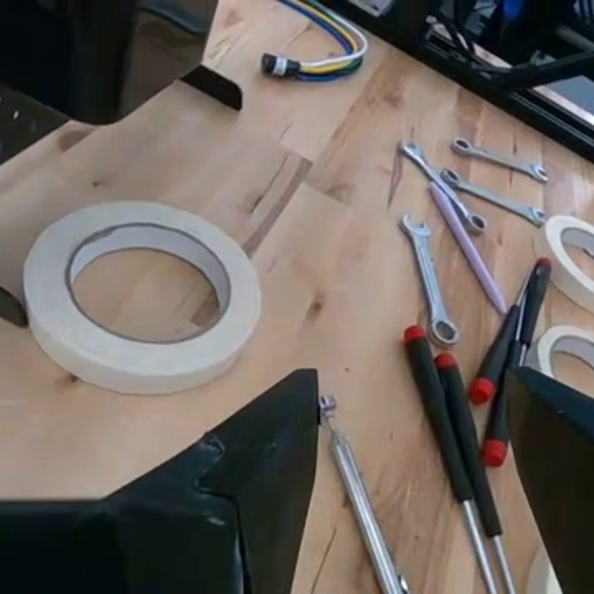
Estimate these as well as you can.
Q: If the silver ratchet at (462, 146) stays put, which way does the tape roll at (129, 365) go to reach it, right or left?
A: right
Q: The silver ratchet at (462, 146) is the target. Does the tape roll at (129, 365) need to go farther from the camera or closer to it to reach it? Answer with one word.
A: farther
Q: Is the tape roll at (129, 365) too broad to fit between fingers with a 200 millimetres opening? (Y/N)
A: N
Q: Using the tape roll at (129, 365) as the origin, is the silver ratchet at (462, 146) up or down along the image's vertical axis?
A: up
